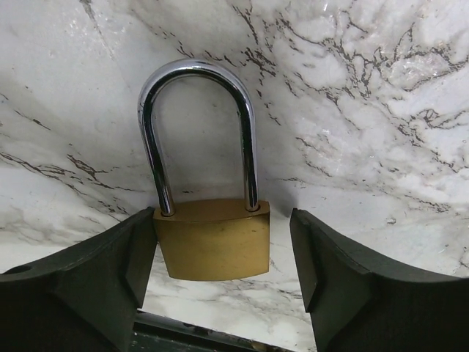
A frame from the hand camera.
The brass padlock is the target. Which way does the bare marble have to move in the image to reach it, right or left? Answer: left
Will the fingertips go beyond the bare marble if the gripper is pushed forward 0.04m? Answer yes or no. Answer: Yes.
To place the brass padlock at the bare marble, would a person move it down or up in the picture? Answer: up
